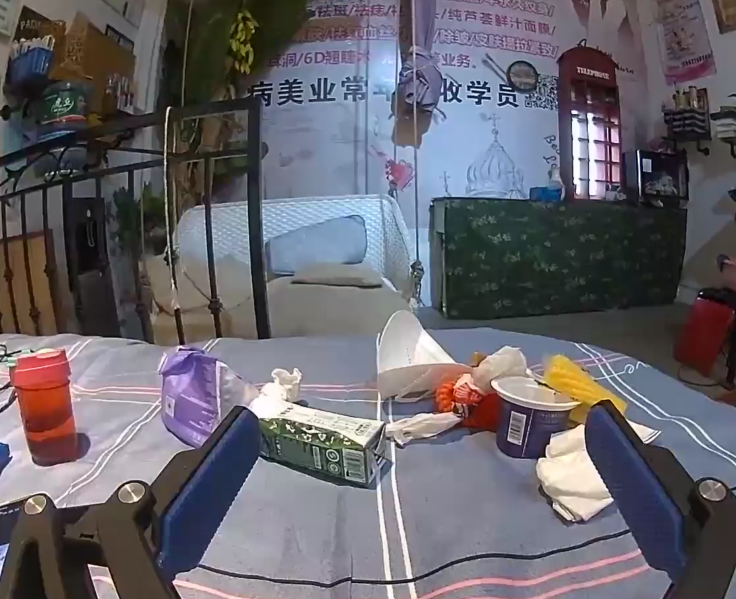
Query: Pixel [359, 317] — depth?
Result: 154.5 centimetres
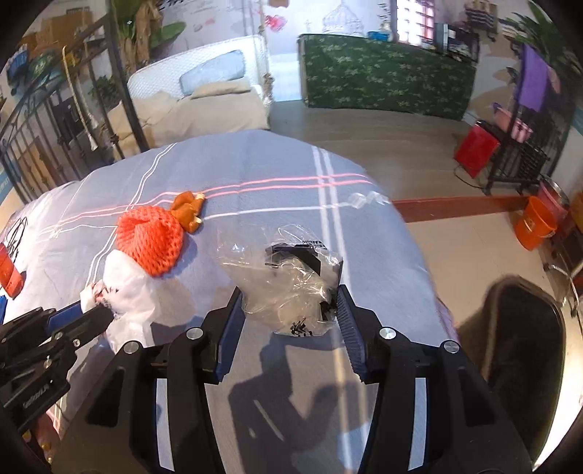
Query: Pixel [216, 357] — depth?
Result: 6.5 centimetres
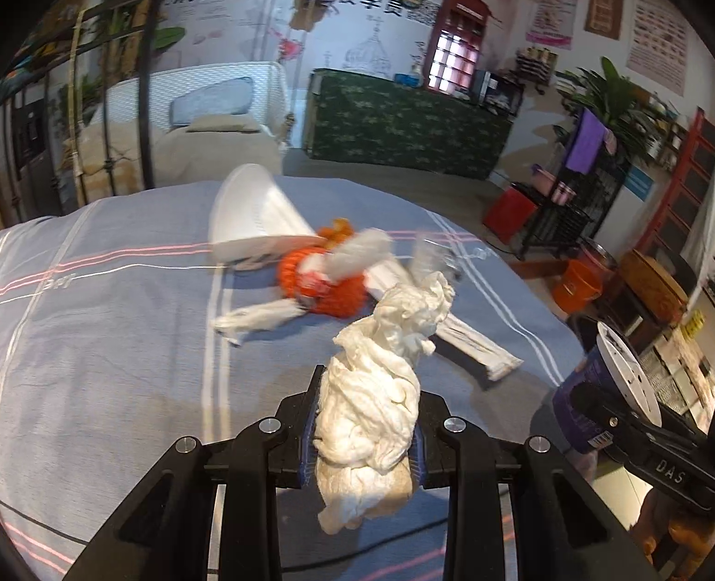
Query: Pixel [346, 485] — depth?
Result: 7.2 centimetres
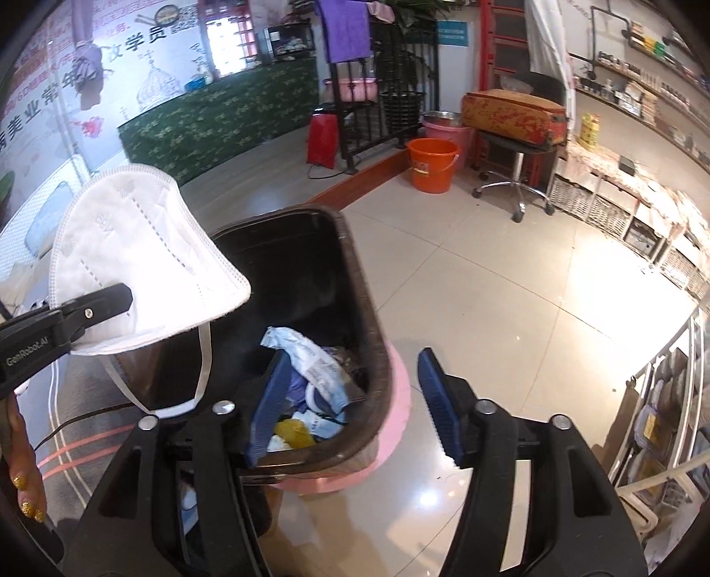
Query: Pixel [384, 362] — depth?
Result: 16.6 centimetres
